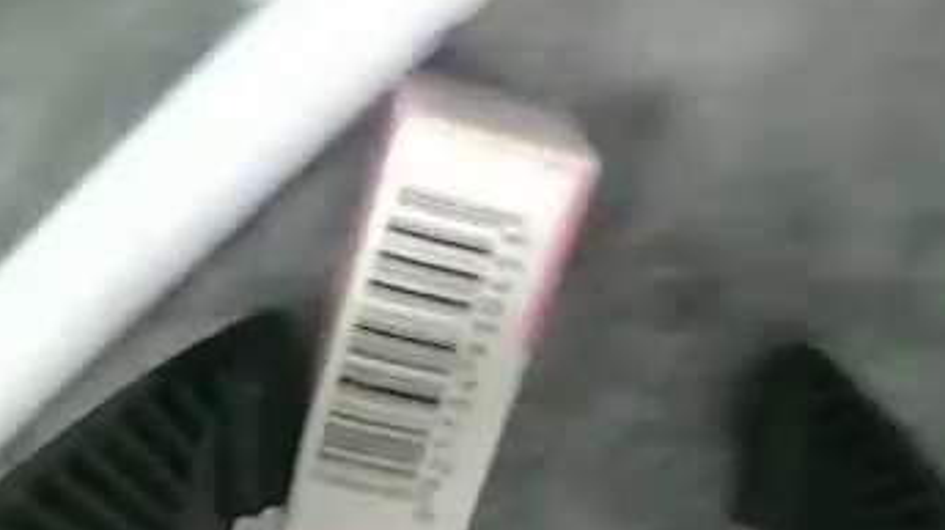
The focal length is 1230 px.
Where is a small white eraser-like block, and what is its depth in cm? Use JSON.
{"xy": [487, 177], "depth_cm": 9.5}
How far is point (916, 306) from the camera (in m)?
0.114
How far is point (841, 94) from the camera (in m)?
0.107
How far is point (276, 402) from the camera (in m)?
0.111
